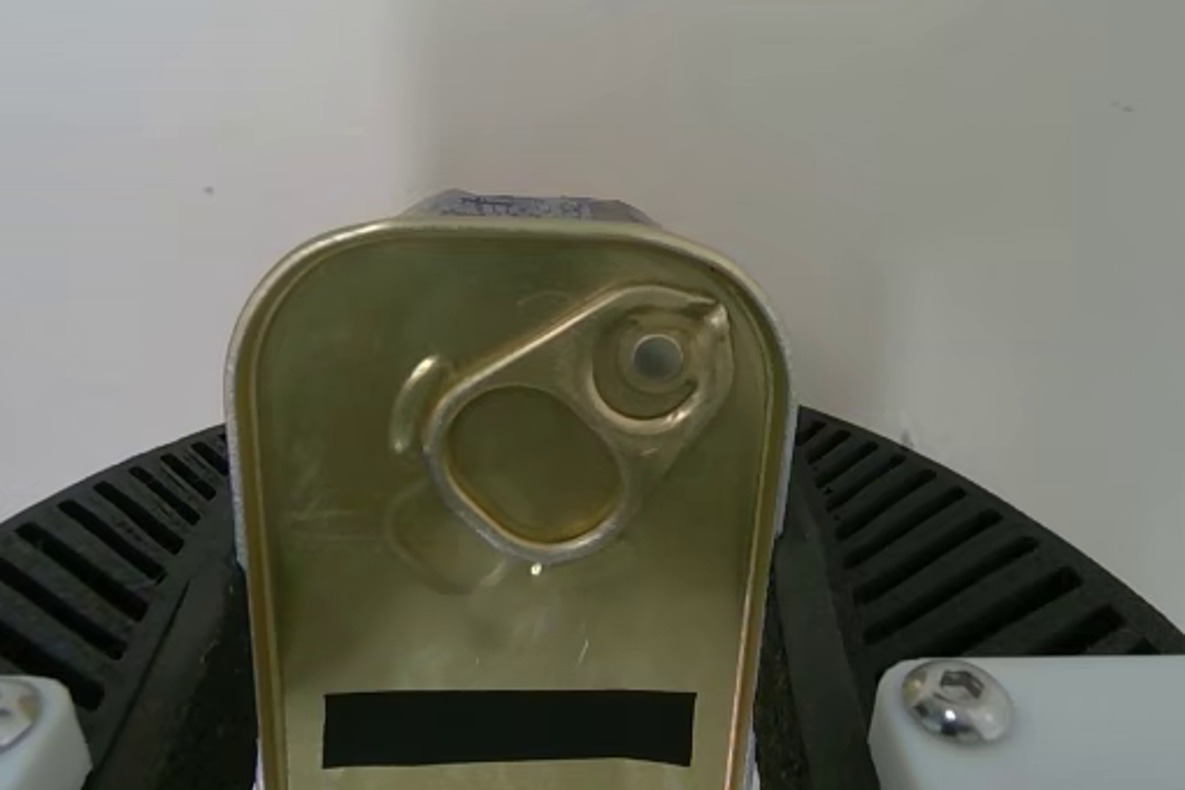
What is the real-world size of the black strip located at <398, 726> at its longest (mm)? roughly 38mm
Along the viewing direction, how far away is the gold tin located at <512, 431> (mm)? roughly 87mm
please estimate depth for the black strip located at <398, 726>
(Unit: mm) roughly 93mm
